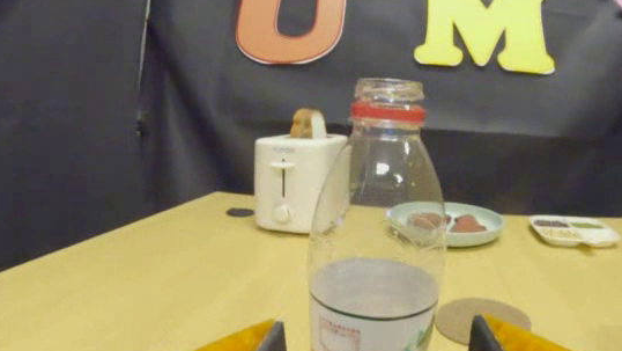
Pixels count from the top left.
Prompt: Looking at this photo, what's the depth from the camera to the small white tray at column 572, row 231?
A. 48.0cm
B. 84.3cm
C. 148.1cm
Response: A

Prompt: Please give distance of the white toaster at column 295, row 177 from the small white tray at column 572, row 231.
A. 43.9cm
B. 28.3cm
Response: A

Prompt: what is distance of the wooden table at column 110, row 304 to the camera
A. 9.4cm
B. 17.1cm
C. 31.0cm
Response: C

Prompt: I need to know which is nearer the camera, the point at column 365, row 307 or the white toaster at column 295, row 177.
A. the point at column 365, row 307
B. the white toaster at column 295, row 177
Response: A

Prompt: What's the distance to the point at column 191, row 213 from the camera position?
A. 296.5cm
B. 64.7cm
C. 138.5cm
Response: B

